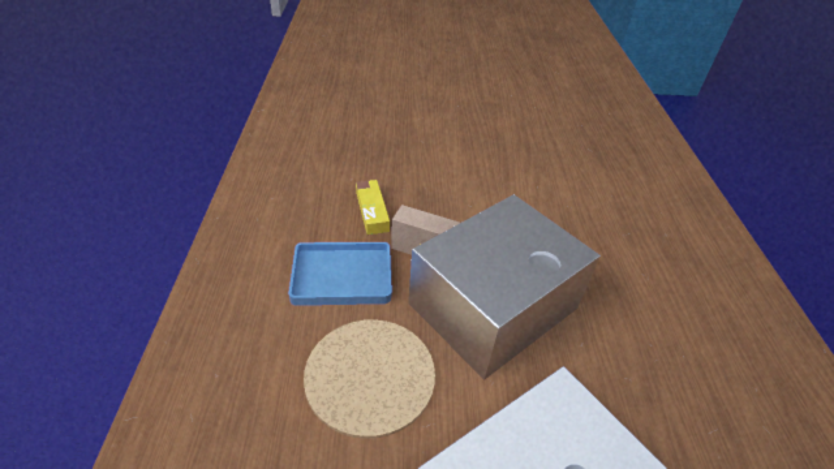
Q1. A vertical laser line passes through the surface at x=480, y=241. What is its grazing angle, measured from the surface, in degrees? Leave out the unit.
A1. 90

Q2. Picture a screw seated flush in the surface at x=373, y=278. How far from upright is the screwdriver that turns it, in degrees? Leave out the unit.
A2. 0

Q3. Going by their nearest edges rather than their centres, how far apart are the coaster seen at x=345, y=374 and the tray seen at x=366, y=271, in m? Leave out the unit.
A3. 0.02

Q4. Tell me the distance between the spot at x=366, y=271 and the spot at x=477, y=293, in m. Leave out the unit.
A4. 0.13

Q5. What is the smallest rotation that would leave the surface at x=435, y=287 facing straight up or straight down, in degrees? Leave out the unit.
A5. 90

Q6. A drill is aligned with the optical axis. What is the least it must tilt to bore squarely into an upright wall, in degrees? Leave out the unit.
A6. 44

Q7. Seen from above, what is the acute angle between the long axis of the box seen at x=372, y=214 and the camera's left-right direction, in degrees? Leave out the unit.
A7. 76

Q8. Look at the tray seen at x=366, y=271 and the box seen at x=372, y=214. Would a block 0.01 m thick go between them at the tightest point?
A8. Yes

